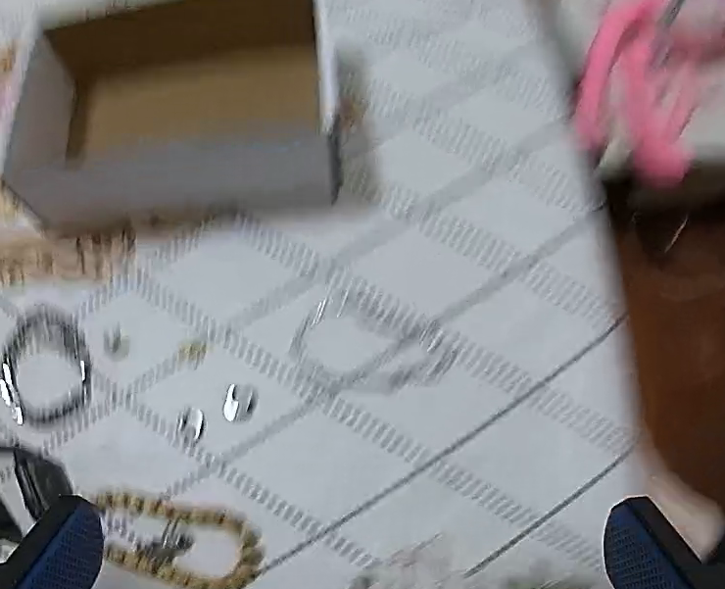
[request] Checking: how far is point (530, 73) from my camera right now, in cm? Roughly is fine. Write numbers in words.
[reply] Thirty-eight centimetres
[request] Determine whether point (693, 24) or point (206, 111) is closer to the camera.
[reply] Point (206, 111)
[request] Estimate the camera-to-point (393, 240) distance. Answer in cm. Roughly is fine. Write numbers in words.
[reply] Thirty-four centimetres
